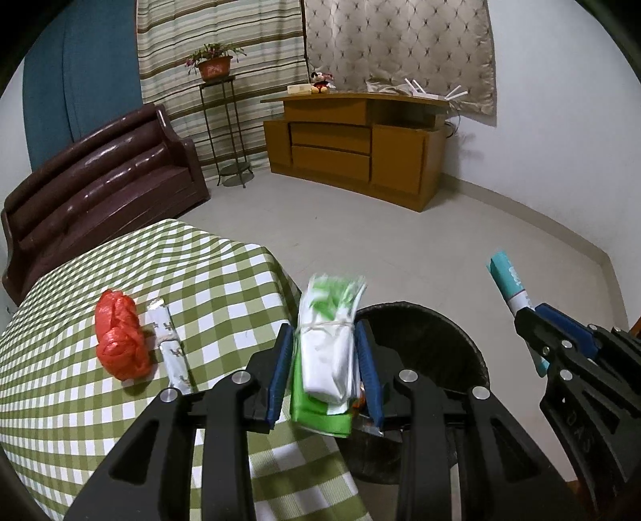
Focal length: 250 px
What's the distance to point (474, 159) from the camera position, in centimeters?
About 134.2 cm.
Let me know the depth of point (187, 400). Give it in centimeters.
About 6.6 cm.
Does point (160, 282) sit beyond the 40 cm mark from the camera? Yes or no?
No.
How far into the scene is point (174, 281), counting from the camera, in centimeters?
About 21.4 cm.
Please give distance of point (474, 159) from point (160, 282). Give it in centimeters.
About 182.1 cm.
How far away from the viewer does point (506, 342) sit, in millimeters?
About 714 mm.
